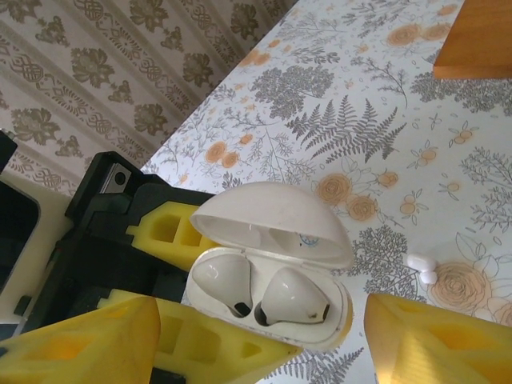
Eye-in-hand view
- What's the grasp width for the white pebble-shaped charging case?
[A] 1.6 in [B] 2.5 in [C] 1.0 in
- A
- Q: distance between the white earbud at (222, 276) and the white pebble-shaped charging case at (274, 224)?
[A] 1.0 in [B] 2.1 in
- A
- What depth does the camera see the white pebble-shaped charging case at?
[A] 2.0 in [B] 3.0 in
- B
